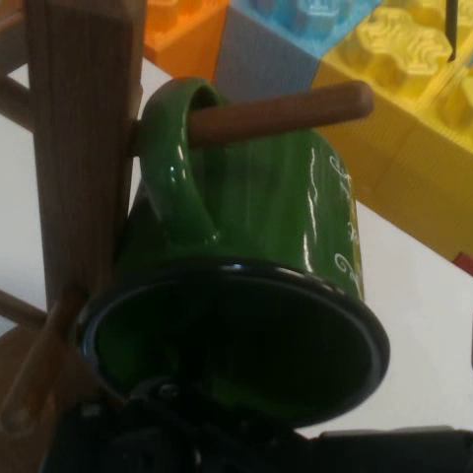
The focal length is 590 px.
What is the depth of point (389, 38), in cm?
84.9
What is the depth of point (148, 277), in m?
0.156
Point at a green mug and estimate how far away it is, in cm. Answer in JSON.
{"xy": [262, 247], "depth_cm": 15.9}
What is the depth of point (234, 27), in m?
0.924
